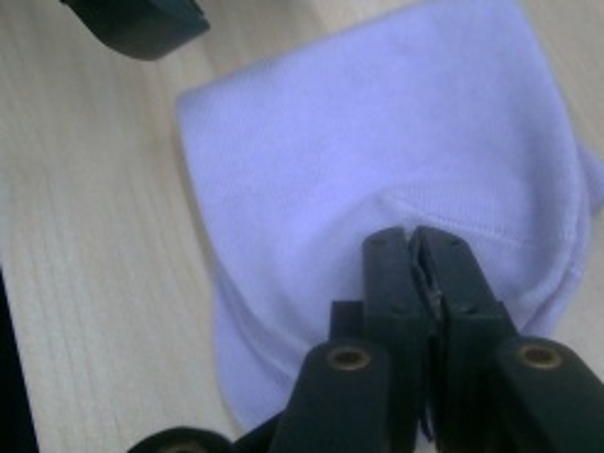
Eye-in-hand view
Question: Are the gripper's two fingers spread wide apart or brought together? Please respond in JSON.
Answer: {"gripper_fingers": "brought together"}

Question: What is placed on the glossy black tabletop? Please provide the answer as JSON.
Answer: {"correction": "The surface is not glossy black; it is a pale, light wood-toned surface.", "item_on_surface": "a piece of fabric"}

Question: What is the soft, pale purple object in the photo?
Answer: A piece of cloth

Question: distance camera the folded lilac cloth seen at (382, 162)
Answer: 10.9 centimeters

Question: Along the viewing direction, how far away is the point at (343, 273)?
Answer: 10.3 centimeters

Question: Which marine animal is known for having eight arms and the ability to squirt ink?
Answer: The octopus

